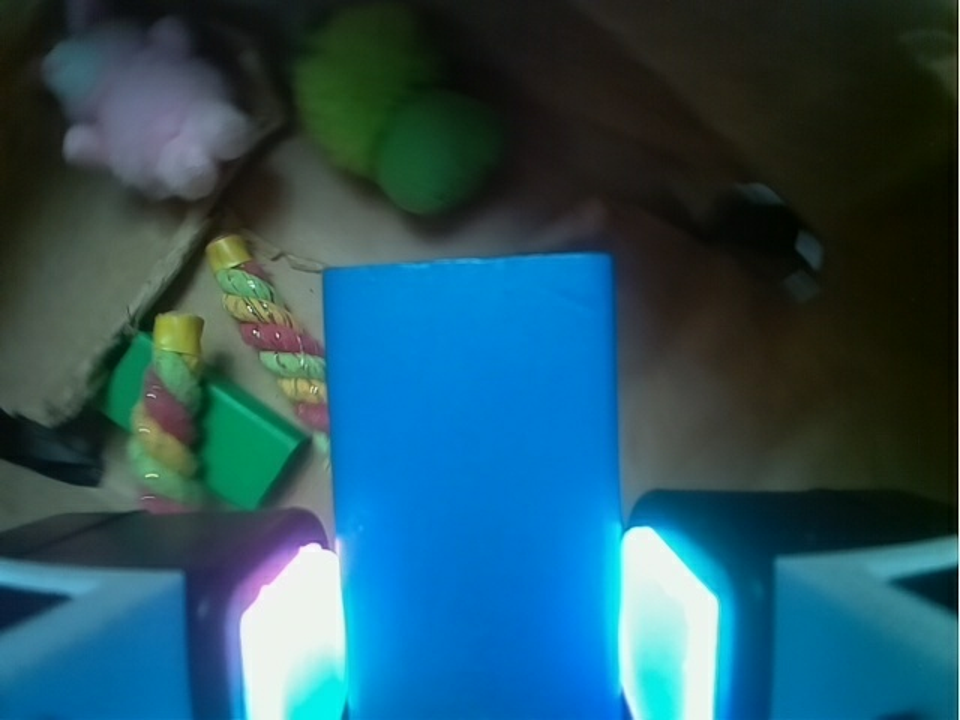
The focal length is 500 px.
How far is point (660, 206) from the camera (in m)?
0.178
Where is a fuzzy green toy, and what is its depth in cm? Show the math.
Position in the image: (371, 74)
Edges: (331, 162), (444, 73)
Span in pixels = √((444 - 331)² + (162 - 73)²) = 144 px
True span ≈ 4.5 cm
Distance = focal length × true span / span in pixels = 500 × 4.5 / 144 = 15.6 cm
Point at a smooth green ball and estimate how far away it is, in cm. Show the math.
Position in the image: (441, 149)
Edges: (409, 212), (466, 98)
Span in pixels = √((466 - 409)² + (212 - 98)²) = 127 px
True span ≈ 3.7 cm
Distance = focal length × true span / span in pixels = 500 × 3.7 / 127 = 14.6 cm
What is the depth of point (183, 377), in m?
0.146
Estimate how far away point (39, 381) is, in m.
0.168
